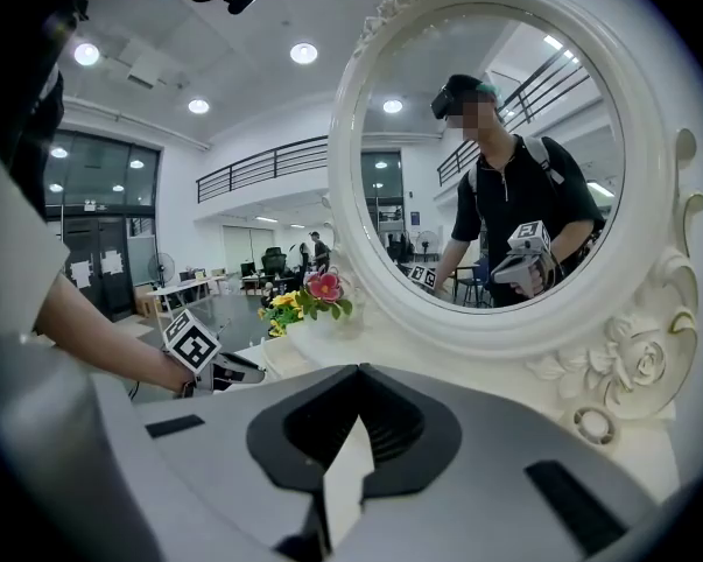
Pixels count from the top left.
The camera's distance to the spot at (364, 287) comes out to 0.35 metres.
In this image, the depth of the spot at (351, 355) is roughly 0.32 metres.
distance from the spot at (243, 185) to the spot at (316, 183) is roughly 2.03 metres
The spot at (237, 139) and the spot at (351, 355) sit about 6.10 metres from each other.
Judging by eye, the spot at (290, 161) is 3.56 metres from the camera.
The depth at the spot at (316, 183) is 3.55 metres.
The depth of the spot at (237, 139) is 3.63 metres.
